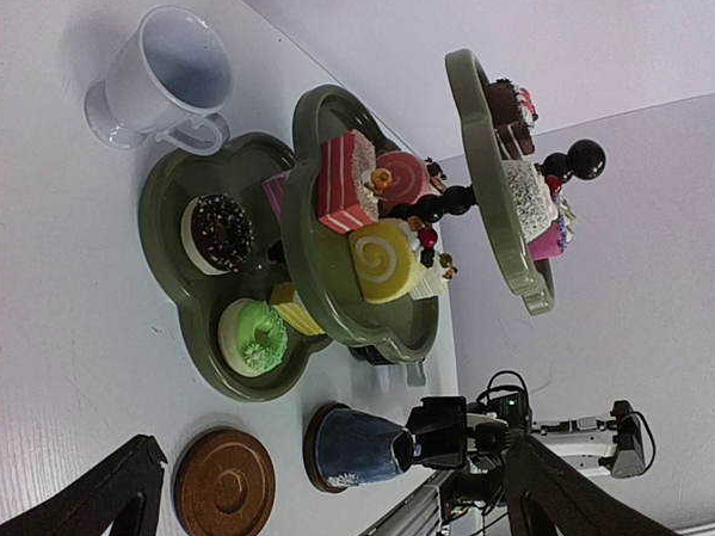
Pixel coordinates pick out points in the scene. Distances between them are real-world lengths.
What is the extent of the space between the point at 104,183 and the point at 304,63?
400 mm

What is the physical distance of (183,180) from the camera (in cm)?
31.9

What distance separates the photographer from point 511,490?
91mm

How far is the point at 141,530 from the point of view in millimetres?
76

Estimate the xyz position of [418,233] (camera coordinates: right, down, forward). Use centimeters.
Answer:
(4.2, -2.4, 27.9)

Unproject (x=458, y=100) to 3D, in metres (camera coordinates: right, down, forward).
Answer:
(0.061, -0.099, 0.223)

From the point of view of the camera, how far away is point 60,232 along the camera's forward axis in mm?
221

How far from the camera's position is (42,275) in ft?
0.674

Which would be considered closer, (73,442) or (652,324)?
(73,442)

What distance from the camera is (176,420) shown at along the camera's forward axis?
0.277m

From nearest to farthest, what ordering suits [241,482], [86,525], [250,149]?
1. [86,525]
2. [241,482]
3. [250,149]

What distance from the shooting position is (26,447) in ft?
0.561

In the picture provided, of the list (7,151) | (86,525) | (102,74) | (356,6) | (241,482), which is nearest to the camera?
(86,525)

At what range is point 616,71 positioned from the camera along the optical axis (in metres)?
0.686

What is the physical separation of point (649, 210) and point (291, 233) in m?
0.977

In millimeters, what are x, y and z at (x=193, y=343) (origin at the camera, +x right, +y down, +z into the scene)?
(-128, 60, 299)

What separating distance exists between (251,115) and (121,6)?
0.633 ft

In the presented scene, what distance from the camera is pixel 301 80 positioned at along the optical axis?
1.761 ft

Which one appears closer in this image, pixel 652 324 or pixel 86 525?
pixel 86 525

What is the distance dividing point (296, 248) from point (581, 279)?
0.879 meters

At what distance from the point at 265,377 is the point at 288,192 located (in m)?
0.197

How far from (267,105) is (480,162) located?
1.125ft
